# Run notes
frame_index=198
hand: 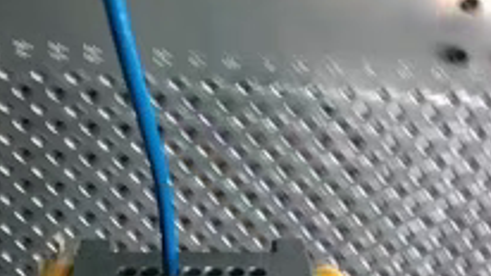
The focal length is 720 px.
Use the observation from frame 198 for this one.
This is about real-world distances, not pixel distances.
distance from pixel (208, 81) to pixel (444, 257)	189 mm
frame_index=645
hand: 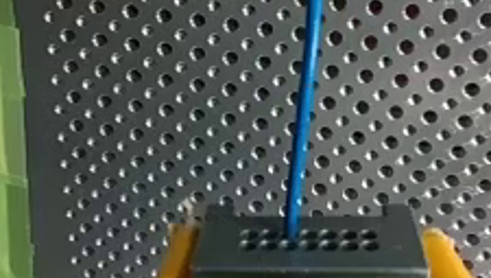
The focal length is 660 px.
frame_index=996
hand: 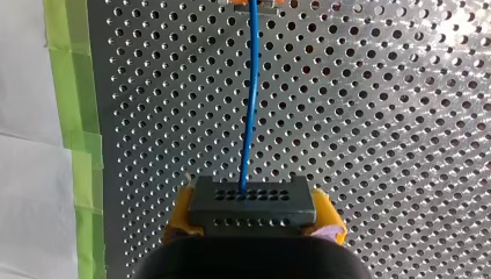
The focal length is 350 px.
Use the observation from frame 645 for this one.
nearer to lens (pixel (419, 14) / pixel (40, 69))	Pixel (419, 14)
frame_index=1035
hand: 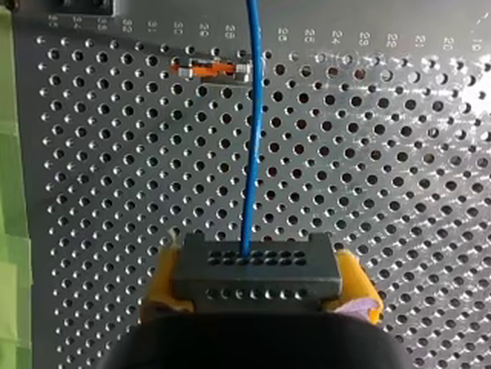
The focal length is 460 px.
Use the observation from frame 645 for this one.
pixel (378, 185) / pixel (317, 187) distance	40 mm
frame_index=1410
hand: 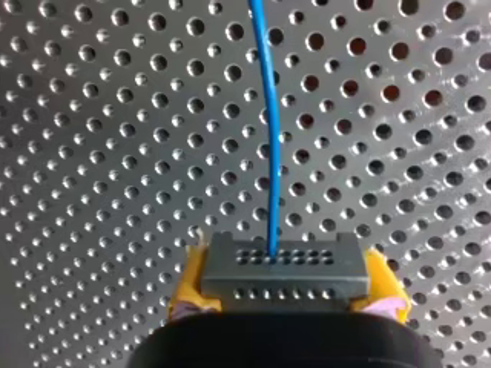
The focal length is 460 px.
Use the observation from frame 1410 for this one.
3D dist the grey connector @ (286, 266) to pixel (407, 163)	147 mm
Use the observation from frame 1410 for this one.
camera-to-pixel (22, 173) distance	301 mm
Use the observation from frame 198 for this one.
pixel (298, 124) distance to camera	431 mm
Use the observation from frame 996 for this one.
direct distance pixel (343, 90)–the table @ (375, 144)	69 mm
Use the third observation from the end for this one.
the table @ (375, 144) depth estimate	375 mm
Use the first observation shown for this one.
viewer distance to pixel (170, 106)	421 mm
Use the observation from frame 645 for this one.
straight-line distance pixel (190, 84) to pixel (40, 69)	97 mm
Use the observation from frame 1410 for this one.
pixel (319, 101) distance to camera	236 mm
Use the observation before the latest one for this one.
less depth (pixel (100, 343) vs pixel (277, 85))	Pixel (277, 85)
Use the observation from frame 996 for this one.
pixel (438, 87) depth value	345 mm
